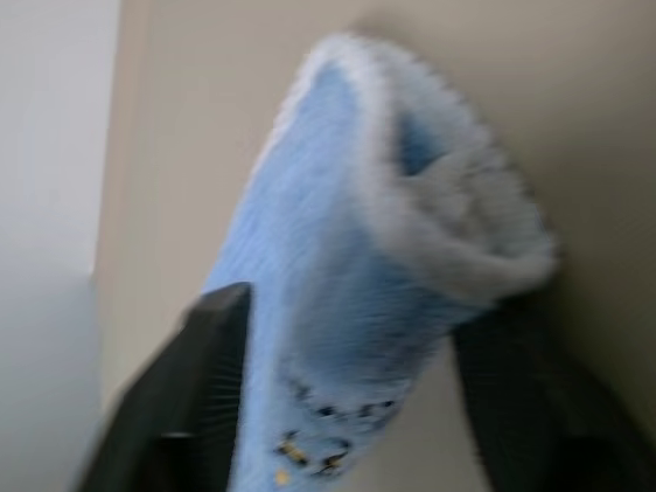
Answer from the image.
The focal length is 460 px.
Query: Estimate how far from the lens the point at (386, 368) is. Measure in mm. Format: JSON
Result: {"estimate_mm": 87}
Query: What's the z-distance of the point at (281, 456) from the camera, in mm? Format: JSON
Result: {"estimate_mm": 114}
Query: I'm trying to figure out if the point at (307, 111) or the point at (390, 369) is closer to the camera. Which? Format: JSON
Result: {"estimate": "point at (390, 369)"}
Query: Roughly how far is the point at (281, 456) from the point at (398, 52) in the actual scene, in mm? Format: JSON
Result: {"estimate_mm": 97}
Query: Measure how far the point at (390, 369) and the point at (307, 111) are from each other. Measure in mm. Format: JSON
Result: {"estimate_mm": 63}
